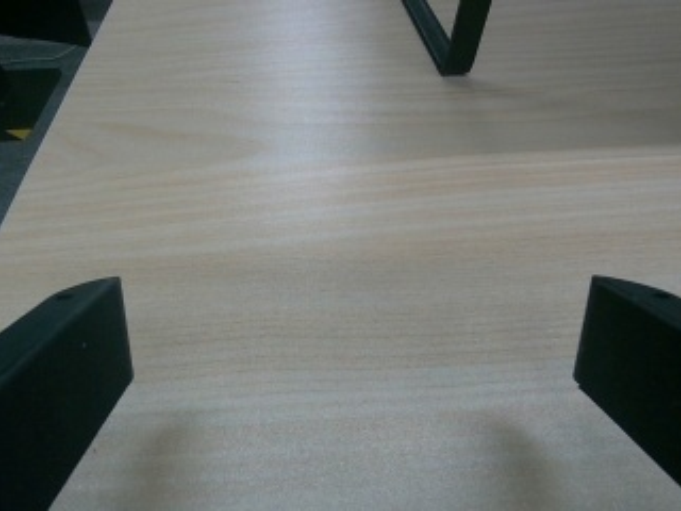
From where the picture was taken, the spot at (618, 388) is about 8.9cm away.
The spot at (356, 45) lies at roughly 29.4cm from the camera.
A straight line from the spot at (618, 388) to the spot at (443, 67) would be 22.8cm long.
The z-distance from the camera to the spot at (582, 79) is 27.5cm.
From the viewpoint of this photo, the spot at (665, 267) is 18.0cm away.
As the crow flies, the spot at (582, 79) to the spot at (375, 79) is 12.0cm.
